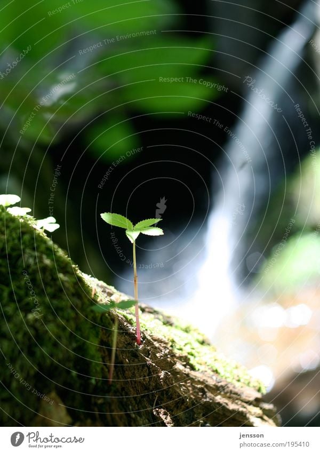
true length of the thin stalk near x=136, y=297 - 4.9 cm
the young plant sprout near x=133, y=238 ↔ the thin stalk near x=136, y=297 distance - 2.8 cm
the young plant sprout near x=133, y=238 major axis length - 5.8 cm
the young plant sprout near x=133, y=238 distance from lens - 25.0 cm
